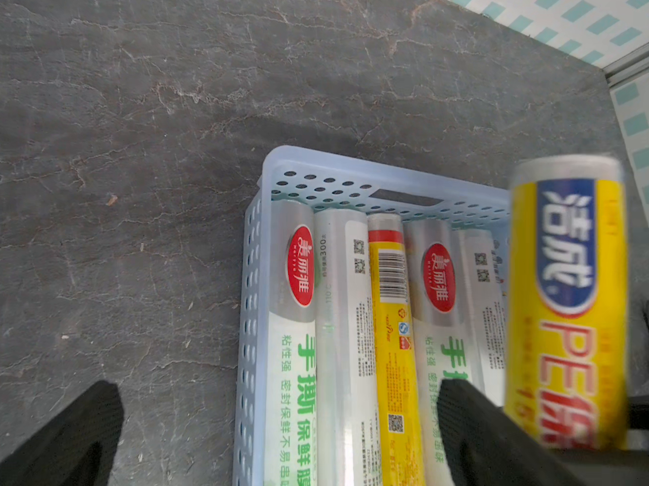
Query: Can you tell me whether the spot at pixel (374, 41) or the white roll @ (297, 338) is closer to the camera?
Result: white roll @ (297, 338)
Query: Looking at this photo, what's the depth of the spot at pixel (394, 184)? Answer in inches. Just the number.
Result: 9.9
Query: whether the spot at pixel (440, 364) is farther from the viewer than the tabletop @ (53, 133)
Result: Yes.
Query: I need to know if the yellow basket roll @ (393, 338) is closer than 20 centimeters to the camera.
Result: No.
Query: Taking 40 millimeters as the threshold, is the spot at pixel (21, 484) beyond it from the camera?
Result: Yes.
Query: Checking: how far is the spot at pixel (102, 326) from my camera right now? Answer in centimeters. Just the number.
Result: 20.6
